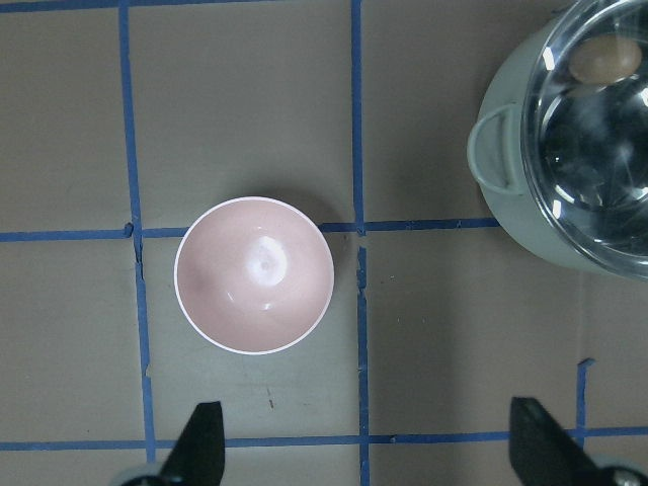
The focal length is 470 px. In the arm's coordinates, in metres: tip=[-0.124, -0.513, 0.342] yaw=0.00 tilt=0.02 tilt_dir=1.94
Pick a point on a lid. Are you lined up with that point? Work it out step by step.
Lid: pixel (585, 103)
Going straight down, the gripper lands at: (340, 268)
Offset right in the picture ~ 0.233 m
Offset up in the picture ~ 0.163 m
Picture right, in the arm's axes = (cos(yaw), sin(yaw)) = (cos(0.00), sin(0.00)) = (1.000, 0.000)
Picture up, in the arm's axes = (-sin(yaw), cos(yaw)) = (0.000, 1.000)
Move = offset right * picture right + offset up * picture up = 0.233 * (1.000, 0.000) + 0.163 * (0.000, 1.000) = (0.233, 0.163) m
Target = tip + move = (-0.124, -0.513) + (0.233, 0.163) = (0.109, -0.350) m
Length of the move = sqrt(0.233**2 + 0.163**2) = 0.284 m
Lined up (within 0.02 m)? 0.284 >= 0.02, so no
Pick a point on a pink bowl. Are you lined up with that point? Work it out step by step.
Pink bowl: pixel (253, 272)
Going straight down, the gripper lands at: (340, 268)
Offset right in the picture ~ -0.092 m
Offset up in the picture ~ -0.003 m
Picture right, in the arm's axes = (cos(yaw), sin(yaw)) = (cos(0.00), sin(0.00)) = (1.000, 0.000)
Picture up, in the arm's axes = (-sin(yaw), cos(yaw)) = (0.000, 1.000)
Move = offset right * picture right + offset up * picture up = -0.092 * (1.000, 0.000) + (-0.003) * (0.000, 1.000) = (-0.092, -0.003) m
Target = tip + move = (-0.124, -0.513) + (-0.092, -0.003) = (-0.216, -0.516) m
Length of the move = sqrt((-0.092)**2 + (-0.003)**2) = 0.092 m
Lined up (within 0.02 m)? 0.092 >= 0.02, so no
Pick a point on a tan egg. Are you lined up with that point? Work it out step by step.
Tan egg: pixel (603, 60)
Going straight down, the gripper lands at: (340, 268)
Offset right in the picture ~ 0.232 m
Offset up in the picture ~ 0.195 m
Picture right, in the arm's axes = (cos(yaw), sin(yaw)) = (cos(0.00), sin(0.00)) = (1.000, 0.000)
Picture up, in the arm's axes = (-sin(yaw), cos(yaw)) = (0.000, 1.000)
Move = offset right * picture right + offset up * picture up = 0.232 * (1.000, 0.000) + 0.195 * (0.000, 1.000) = (0.232, 0.195) m
Target = tip + move = (-0.124, -0.513) + (0.232, 0.195) = (0.108, -0.318) m
Length of the move = sqrt(0.232**2 + 0.195**2) = 0.303 m
Lined up (within 0.02 m)? 0.303 >= 0.02, so no
